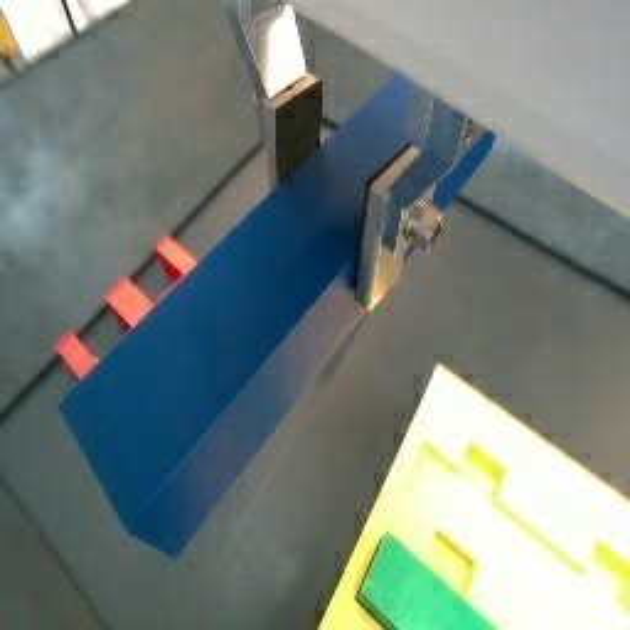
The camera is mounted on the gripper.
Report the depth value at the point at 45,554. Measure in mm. 334 mm
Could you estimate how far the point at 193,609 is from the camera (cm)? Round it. 32 cm
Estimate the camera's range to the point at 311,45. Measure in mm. 644 mm
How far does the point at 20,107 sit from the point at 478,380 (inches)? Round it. 21 in
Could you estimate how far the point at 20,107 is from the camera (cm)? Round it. 40 cm
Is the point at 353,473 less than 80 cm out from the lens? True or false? true
